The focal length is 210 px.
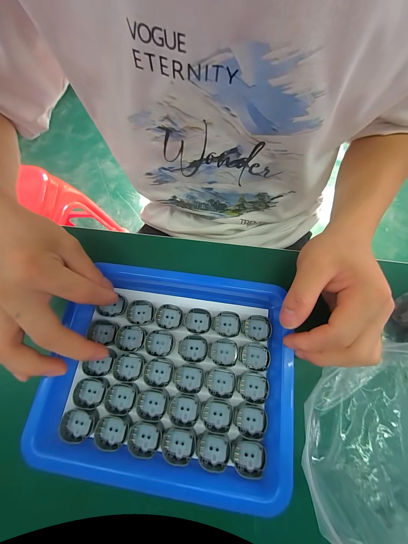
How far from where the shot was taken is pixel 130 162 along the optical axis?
271 mm

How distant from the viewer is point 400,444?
0.17 meters

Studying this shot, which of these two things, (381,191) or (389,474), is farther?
(381,191)

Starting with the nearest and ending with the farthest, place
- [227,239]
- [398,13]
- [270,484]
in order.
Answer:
[398,13]
[270,484]
[227,239]

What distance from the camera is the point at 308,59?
140 millimetres

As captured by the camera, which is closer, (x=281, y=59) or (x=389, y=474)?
(x=281, y=59)

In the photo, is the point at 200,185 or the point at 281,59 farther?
the point at 200,185

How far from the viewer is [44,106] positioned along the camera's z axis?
247mm

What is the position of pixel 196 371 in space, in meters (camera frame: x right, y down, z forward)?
(-0.007, 0.094, 0.194)

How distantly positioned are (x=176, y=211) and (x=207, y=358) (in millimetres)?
259

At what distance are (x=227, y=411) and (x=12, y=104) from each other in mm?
398

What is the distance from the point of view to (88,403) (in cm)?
18.8

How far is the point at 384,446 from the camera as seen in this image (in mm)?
176

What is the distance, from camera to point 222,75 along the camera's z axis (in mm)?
169

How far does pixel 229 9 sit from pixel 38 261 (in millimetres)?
208

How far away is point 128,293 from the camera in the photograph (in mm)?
218

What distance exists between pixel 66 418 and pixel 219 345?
152 mm

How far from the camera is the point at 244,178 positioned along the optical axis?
0.852ft

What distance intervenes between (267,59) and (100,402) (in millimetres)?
308

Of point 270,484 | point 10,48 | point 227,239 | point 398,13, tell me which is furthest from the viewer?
point 227,239

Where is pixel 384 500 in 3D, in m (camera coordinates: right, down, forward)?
(0.142, 0.179, 0.162)

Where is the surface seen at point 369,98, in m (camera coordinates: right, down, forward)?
(0.141, -0.147, 0.175)

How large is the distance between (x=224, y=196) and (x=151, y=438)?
29.2 centimetres
